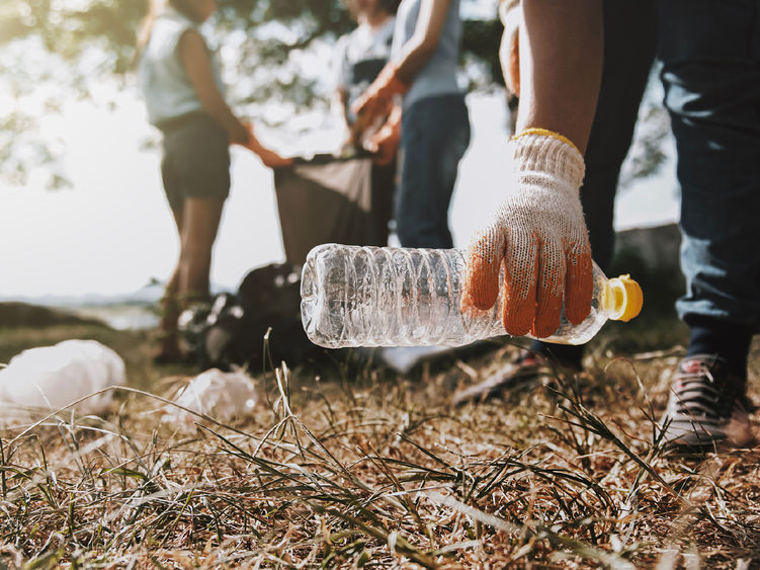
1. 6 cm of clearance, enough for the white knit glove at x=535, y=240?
No.
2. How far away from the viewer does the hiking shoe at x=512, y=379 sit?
111.2 cm.
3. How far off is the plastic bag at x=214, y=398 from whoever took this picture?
103.3 cm.
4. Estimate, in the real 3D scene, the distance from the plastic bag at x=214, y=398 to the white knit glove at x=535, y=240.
53.6 cm.
